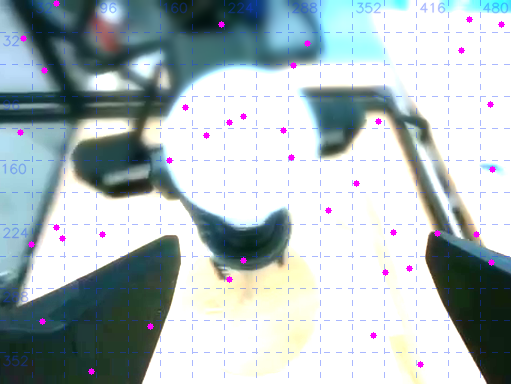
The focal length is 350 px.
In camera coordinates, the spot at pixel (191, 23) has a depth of 8.4 inches.
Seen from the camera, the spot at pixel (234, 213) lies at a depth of 4.9 inches.
